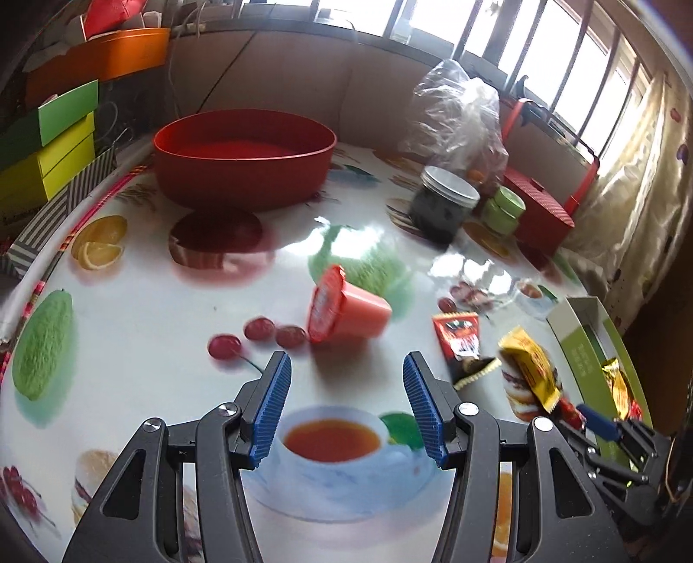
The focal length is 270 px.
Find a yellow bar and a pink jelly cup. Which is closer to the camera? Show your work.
Yellow bar: at (531, 372), depth ≈ 17.5 cm
Pink jelly cup: at (346, 309), depth ≈ 14.1 cm
Depths: 14.1 < 17.5
Closer to the camera: pink jelly cup
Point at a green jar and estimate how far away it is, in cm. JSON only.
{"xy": [504, 210], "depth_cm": 31.5}
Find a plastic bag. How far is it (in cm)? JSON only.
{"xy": [460, 113], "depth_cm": 27.7}
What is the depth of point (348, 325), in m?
0.145
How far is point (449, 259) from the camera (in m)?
0.263
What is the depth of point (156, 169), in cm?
20.3
